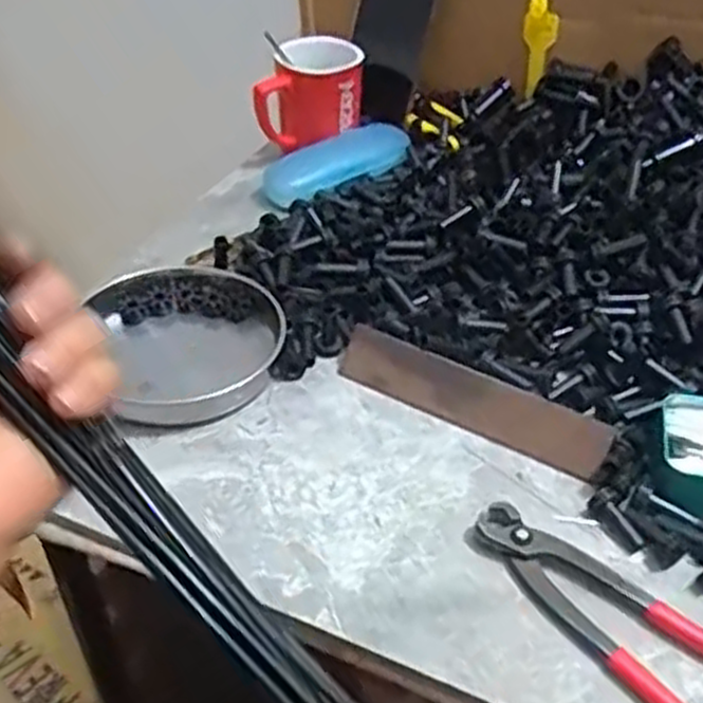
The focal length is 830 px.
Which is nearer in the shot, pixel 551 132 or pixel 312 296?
pixel 312 296

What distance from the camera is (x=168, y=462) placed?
51.3 centimetres

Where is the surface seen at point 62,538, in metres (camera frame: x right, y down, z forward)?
(-0.162, 0.106, 0.472)

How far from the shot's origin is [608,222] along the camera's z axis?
24.86 inches

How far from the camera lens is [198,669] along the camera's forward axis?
0.923 m

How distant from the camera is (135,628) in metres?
0.912

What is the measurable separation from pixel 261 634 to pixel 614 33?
2.353 ft

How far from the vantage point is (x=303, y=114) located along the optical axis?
2.542ft

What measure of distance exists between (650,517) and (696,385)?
4.58 inches

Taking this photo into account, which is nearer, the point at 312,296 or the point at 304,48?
the point at 312,296

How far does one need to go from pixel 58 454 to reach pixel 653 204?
498 mm

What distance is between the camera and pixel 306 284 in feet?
2.055

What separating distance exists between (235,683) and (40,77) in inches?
38.33

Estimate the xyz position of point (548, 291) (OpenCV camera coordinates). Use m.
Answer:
(0.142, -0.043, 0.598)

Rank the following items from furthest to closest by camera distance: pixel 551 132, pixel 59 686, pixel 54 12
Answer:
1. pixel 54 12
2. pixel 59 686
3. pixel 551 132

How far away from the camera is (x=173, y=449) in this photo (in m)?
0.520

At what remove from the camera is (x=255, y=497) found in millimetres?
489

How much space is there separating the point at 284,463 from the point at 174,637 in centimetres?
50.4

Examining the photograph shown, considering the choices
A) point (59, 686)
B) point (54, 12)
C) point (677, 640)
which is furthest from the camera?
point (54, 12)

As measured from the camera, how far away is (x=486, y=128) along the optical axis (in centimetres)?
81.4

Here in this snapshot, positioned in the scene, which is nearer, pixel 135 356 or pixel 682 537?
pixel 682 537

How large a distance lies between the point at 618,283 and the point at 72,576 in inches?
25.61

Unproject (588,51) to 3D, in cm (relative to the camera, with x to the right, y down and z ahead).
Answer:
(23.7, -30.0, 83.5)
